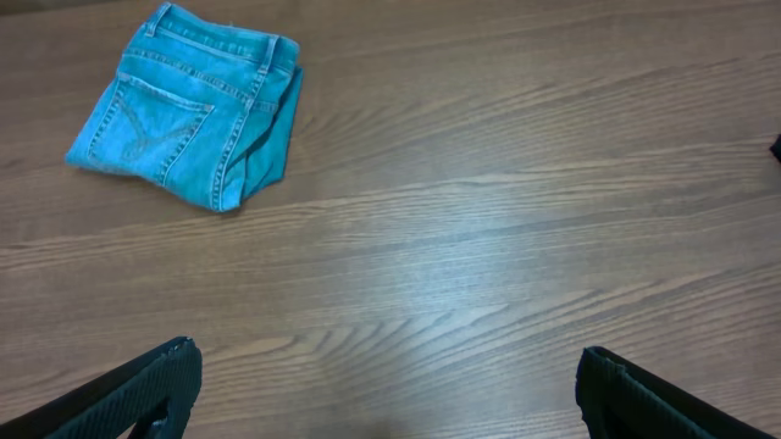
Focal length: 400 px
Prompt: Planning a pinch grasp on the jeans located at (188,127): how wide is it?
Response: In reality, the jeans located at (188,127) is 23.1 centimetres wide.

Prompt: The back pocket located at (150,123) is how far from the jeans located at (188,127)?
Response: distance from the jeans located at (188,127) to the back pocket located at (150,123) is roughly 5.6 centimetres

